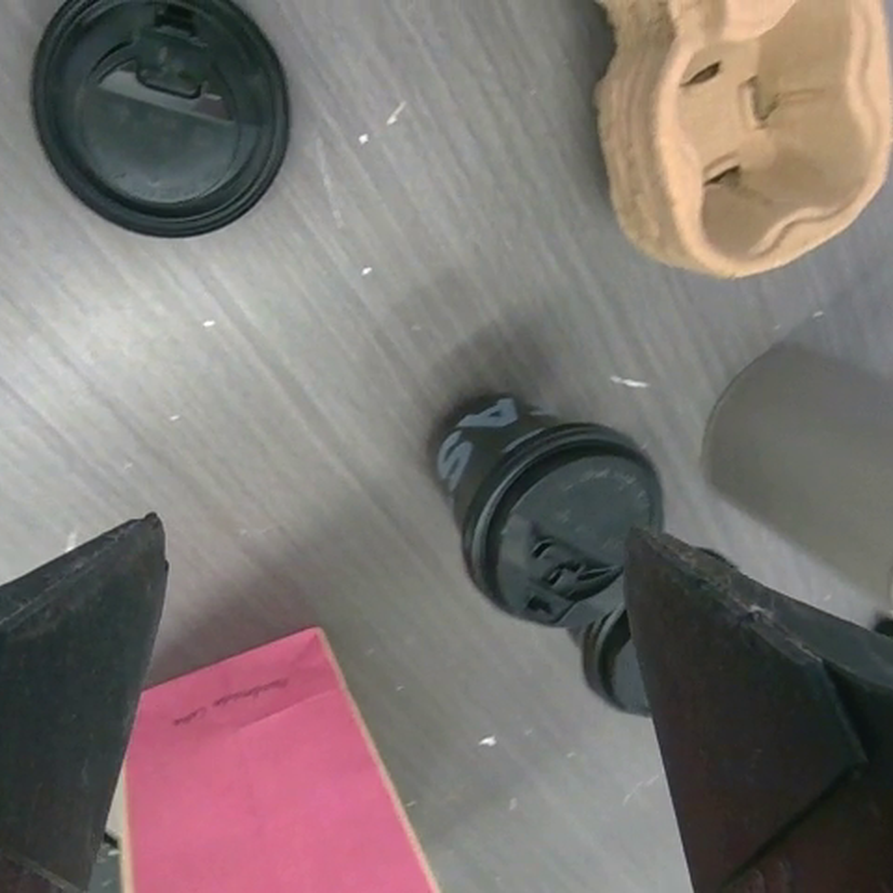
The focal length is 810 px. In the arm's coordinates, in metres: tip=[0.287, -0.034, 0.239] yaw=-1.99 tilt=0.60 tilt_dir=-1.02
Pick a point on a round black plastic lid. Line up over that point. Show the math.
Round black plastic lid: at (160, 101)
Spot straight below the gripper: (208, 305)
Offset right in the picture ≈ -0.012 m
Offset up in the picture ≈ 0.081 m
Picture right, in the arm's axes = (cos(yaw), sin(yaw)) = (cos(-1.99), sin(-1.99)) = (-0.407, -0.913)
Picture up, in the arm's axes = (-sin(yaw), cos(yaw)) = (0.913, -0.407)
Move = offset right × picture right + offset up × picture up = -0.012 × (-0.407, -0.913) + 0.081 × (0.913, -0.407) = (0.079, -0.022) m
Target = tip + move = (0.287, -0.034) + (0.079, -0.022) = (0.366, -0.056) m
Distance to move = √(0.079² + (-0.022)²) = 0.082 m
Lined up already (within 0.02 m)? 0.082 ≥ 0.02, so no
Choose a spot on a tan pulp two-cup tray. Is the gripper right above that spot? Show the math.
Tan pulp two-cup tray: at (748, 82)
Spot straight below the gripper: (208, 305)
Offset right in the picture ≈ 0.226 m
Offset up in the picture ≈ 0.090 m
Picture right, in the arm's axes = (cos(yaw), sin(yaw)) = (cos(-1.99), sin(-1.99)) = (-0.407, -0.913)
Picture up, in the arm's axes = (-sin(yaw), cos(yaw)) = (0.913, -0.407)
Move = offset right × picture right + offset up × picture up = 0.226 × (-0.407, -0.913) + 0.090 × (0.913, -0.407) = (-0.010, -0.243) m
Target = tip + move = (0.287, -0.034) + (-0.010, -0.243) = (0.277, -0.277) m
Distance to move = √((-0.010)² + (-0.243)²) = 0.243 m
Lined up (within 0.02 m)? 0.243 ≥ 0.02, so no
